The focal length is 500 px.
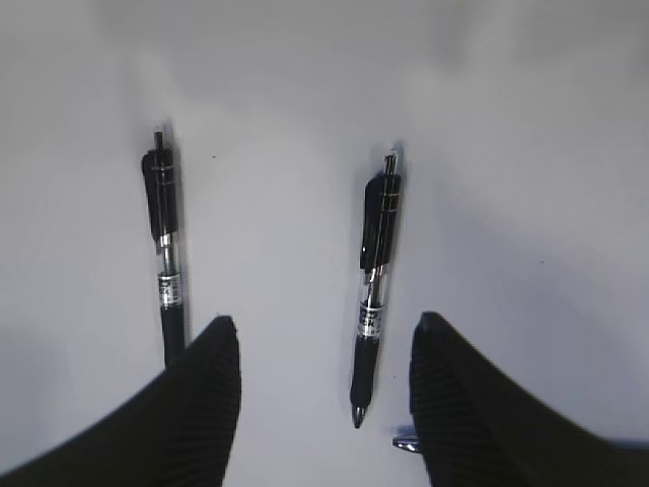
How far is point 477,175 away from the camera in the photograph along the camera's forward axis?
22.3cm

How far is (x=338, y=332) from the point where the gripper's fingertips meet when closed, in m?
0.14

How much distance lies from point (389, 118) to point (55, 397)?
0.27 metres

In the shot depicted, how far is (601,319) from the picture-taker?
23.0cm

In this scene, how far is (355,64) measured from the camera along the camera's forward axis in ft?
0.72

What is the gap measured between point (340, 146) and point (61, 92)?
0.481 ft

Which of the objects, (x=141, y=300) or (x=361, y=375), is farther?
(x=141, y=300)

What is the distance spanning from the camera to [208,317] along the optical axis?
276mm

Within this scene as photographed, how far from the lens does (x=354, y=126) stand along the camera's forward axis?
229 mm

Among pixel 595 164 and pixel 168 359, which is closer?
pixel 595 164

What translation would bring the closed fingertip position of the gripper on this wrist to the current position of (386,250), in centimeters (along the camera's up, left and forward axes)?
(1.3, -3.0, 11.3)

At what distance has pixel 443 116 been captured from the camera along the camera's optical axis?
21.9 cm

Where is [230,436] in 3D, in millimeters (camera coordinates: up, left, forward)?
(-47, 21, 111)

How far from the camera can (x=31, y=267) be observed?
0.29m

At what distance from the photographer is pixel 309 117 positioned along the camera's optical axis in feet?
0.76

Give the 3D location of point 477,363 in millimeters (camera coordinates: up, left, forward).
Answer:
(-26, -28, 92)

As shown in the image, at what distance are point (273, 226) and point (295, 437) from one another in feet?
0.41

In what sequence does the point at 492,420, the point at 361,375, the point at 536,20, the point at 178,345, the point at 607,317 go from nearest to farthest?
the point at 492,420, the point at 536,20, the point at 607,317, the point at 361,375, the point at 178,345

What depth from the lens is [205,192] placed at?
25.4 centimetres

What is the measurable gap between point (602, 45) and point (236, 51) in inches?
6.08

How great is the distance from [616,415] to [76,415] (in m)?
0.31

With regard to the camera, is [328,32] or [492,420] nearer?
[492,420]

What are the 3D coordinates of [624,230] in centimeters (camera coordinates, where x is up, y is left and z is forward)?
(-0.3, -12.9, 21.7)

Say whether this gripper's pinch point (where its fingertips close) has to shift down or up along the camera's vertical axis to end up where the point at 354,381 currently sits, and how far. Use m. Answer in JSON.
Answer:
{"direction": "down", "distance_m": 0.057}

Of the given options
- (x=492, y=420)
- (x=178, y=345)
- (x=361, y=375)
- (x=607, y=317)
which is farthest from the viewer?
(x=178, y=345)

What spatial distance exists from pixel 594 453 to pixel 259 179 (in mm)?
199

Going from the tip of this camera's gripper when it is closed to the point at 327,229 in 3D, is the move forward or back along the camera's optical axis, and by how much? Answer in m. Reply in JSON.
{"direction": "forward", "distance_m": 0.124}
